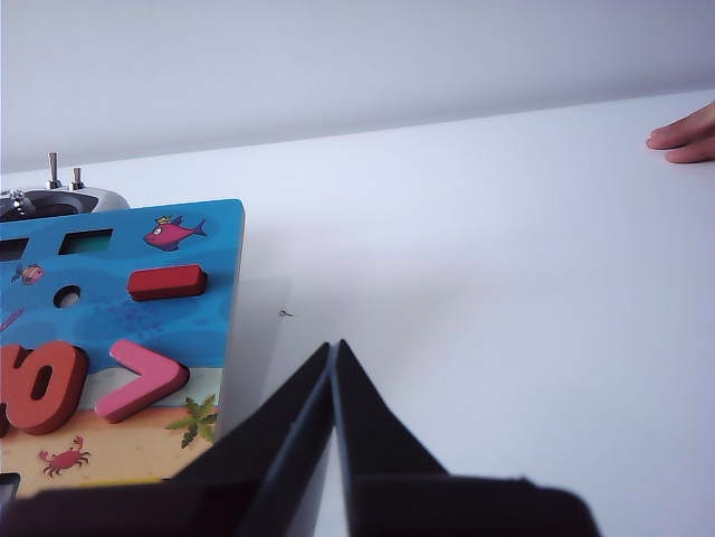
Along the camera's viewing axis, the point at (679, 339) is 24.9 cm out.
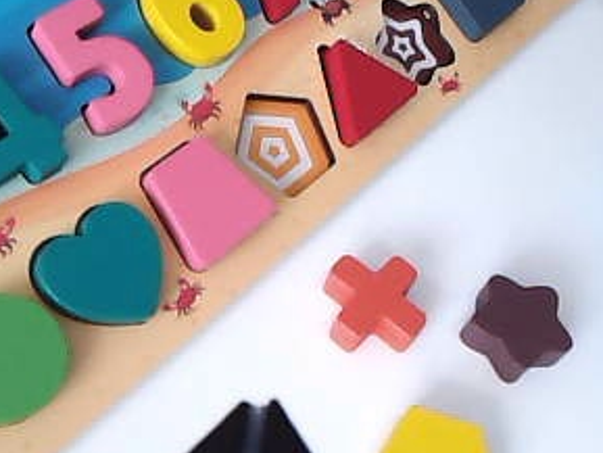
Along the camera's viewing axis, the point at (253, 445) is 10.5 cm out.
